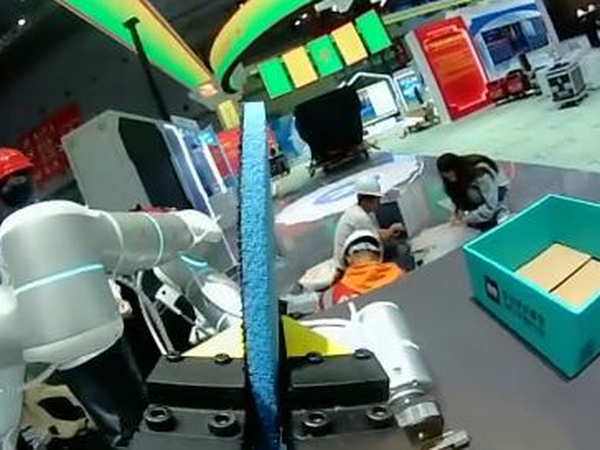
[request] Tell me the distance from the viewpoint to point <155, 167>. Report lengths in feet. A rough figure will do. Answer in JSON.
[reply] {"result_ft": 18}
[request] Tell me the distance from the viewpoint to point <567, 157>. Report lengths in feet. A rough figure will do. Answer in JSON.
[reply] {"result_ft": 9}
[request] Tell me the distance from the viewpoint to point <350, 55>. Report lengths in feet. A rough figure will do. Answer in JSON.
[reply] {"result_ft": 25}
[request] Tell me the distance from the viewpoint to point <124, 157>. Report lengths in feet. A rough figure will do. Answer in JSON.
[reply] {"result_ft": 15}
